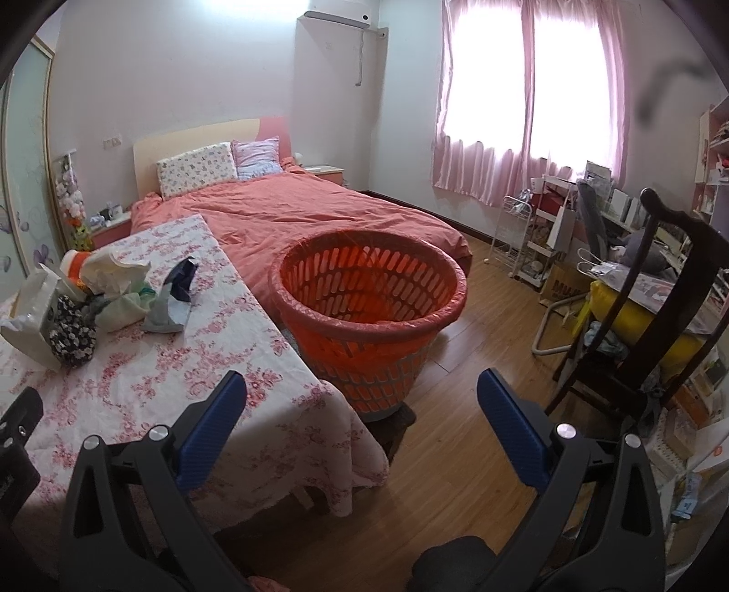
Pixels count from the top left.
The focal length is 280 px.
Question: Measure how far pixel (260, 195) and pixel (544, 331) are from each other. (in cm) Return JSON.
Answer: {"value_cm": 194.4}

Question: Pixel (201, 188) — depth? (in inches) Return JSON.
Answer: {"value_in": 71.9}

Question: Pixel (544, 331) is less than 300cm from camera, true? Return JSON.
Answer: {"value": true}

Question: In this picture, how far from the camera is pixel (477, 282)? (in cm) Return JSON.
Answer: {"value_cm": 178.7}

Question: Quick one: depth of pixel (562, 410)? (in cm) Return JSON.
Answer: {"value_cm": 92.5}

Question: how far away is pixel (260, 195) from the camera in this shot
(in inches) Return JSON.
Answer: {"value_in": 65.3}

